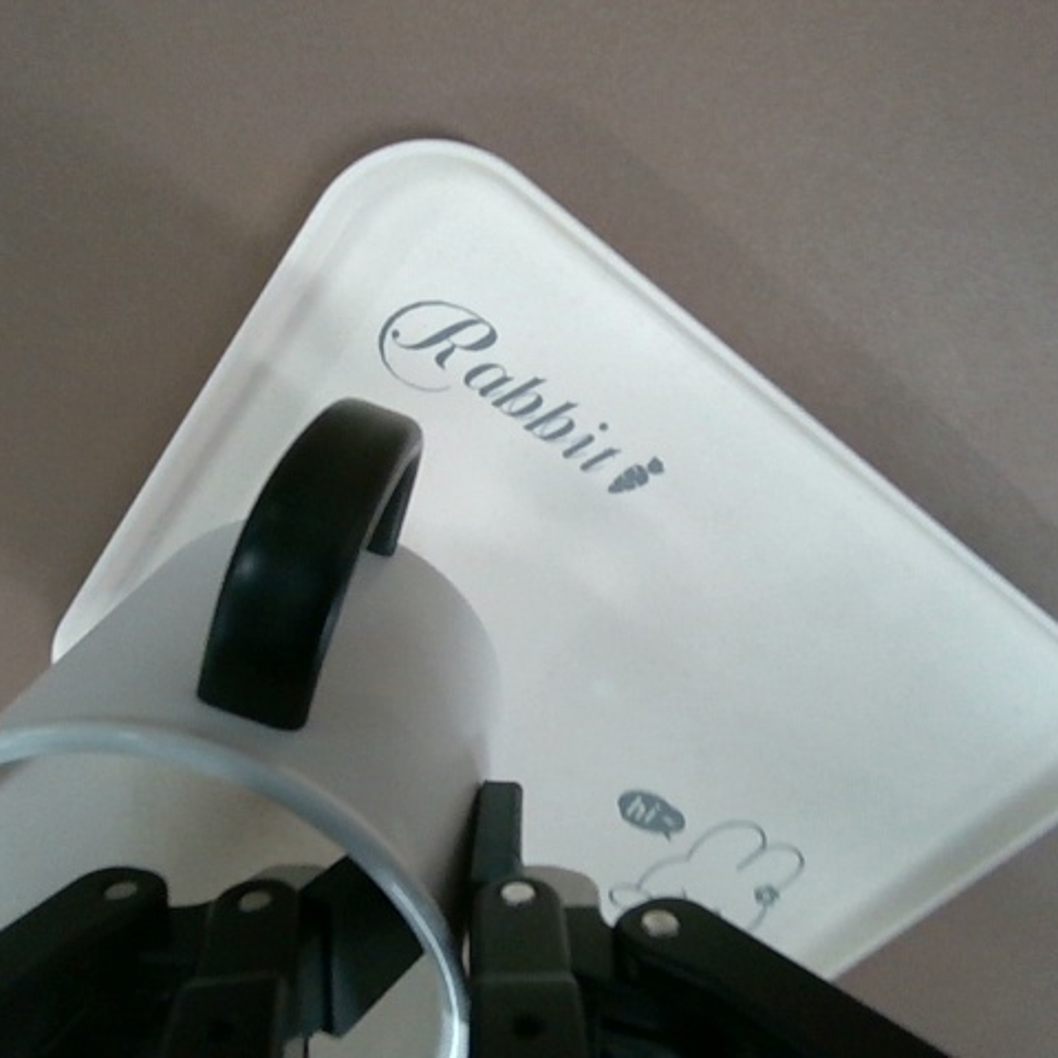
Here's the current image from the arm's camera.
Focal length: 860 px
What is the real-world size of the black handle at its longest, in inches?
around 1.8 inches

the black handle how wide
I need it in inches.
around 0.6 inches

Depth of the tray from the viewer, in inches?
around 11.3 inches

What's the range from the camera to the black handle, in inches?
around 4.3 inches

